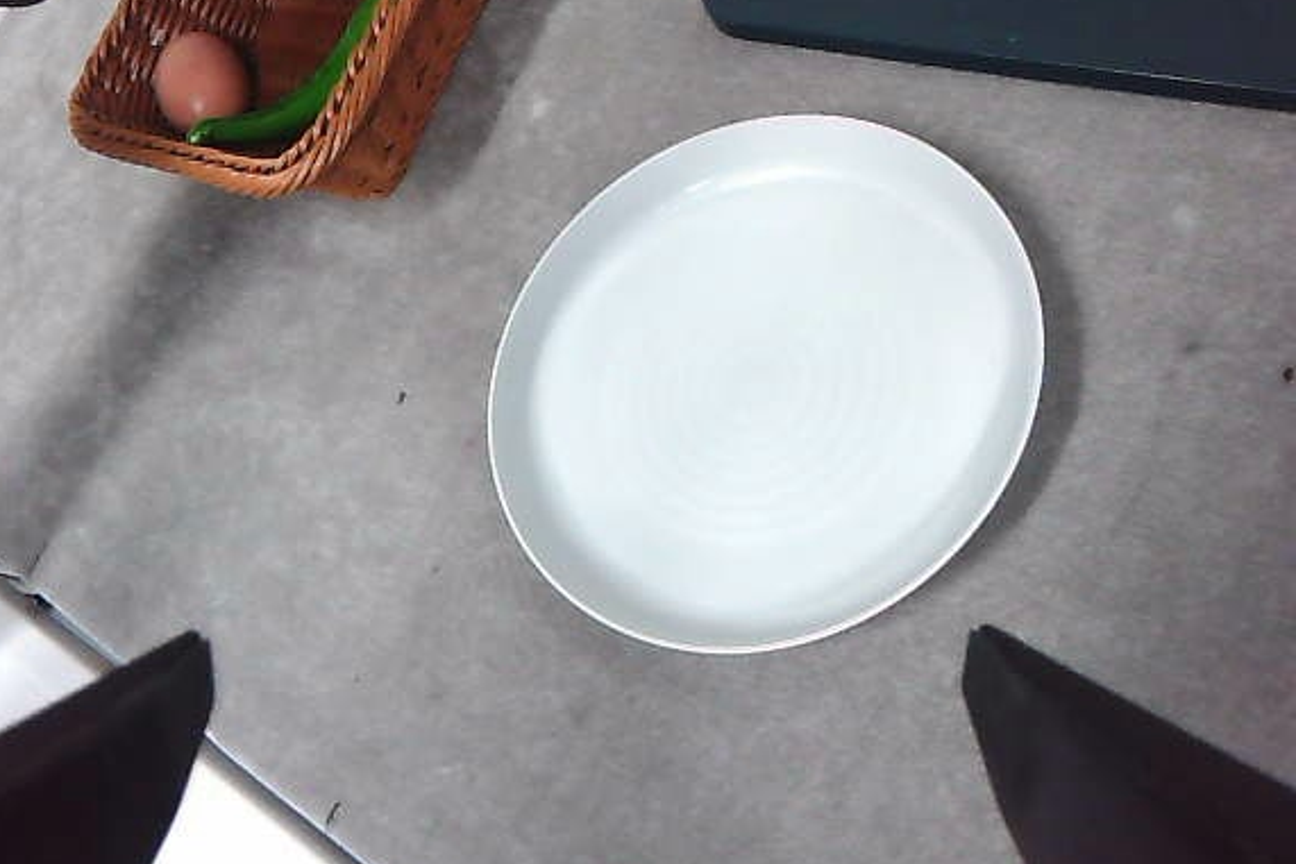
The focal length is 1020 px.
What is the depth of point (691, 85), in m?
0.403
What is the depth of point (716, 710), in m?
0.315
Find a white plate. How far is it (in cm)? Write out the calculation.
Pixel: (763, 391)
Endpoints: (559, 590), (973, 177)
Size in pixels = sqrt((973 - 559)^2 + (590 - 177)^2) = 585 px
Real size ≈ 18.5 cm
Distance from the camera = focal length * real size / size in pixels = 1020 * 18.5 / 585 = 32.3 cm
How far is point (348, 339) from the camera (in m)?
0.445
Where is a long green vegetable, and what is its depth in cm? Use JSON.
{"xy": [293, 107], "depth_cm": 45.2}
